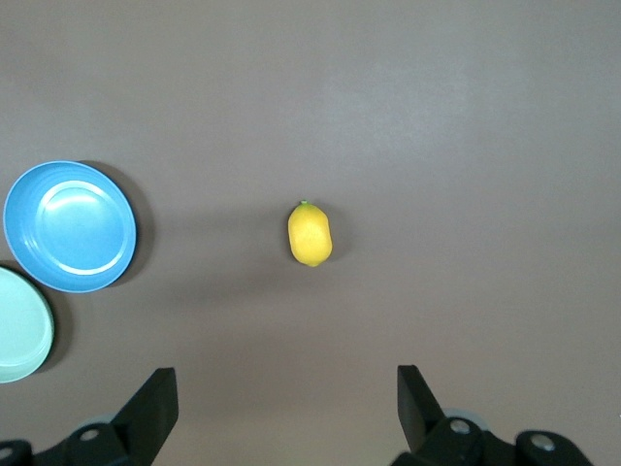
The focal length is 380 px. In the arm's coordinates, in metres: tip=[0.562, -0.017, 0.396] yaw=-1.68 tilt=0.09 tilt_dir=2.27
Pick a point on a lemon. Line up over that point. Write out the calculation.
Lemon: pixel (309, 227)
Spot straight below the gripper: (317, 233)
Offset right in the image ≈ -0.011 m
Offset up in the image ≈ 0.008 m
Image right, in the arm's axes = (cos(yaw), sin(yaw)) = (cos(-1.68), sin(-1.68)) = (-0.109, -0.994)
Image up, in the arm's axes = (-sin(yaw), cos(yaw)) = (0.994, -0.109)
Move = offset right × image right + offset up × image up = -0.011 × (-0.109, -0.994) + 0.008 × (0.994, -0.109) = (0.009, 0.010) m
Target = tip + move = (0.562, -0.017) + (0.009, 0.010) = (0.571, -0.007) m
Length of the move = √(0.009² + 0.010²) = 0.013 m
Lined up before moving (within 0.02 m)? 0.013 < 0.02, so yes
